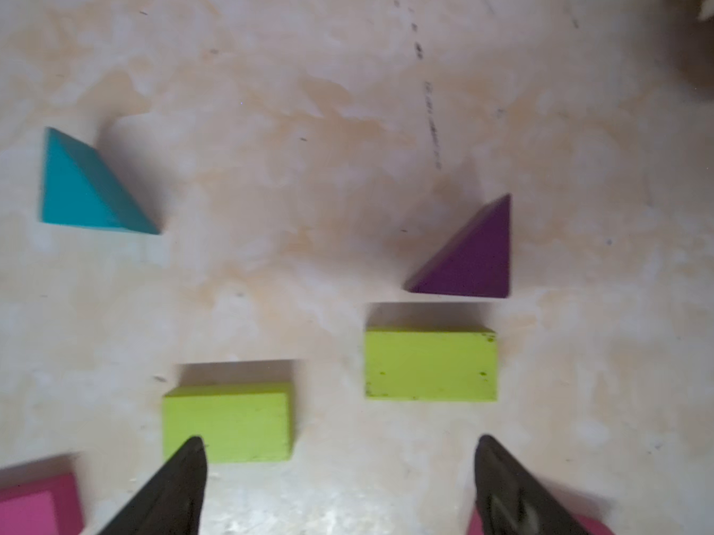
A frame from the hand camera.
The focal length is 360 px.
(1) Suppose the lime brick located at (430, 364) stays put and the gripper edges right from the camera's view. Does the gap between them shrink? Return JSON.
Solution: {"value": "yes"}
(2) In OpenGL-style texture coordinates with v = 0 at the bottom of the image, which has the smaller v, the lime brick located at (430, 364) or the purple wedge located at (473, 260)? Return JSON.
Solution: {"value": "the lime brick"}
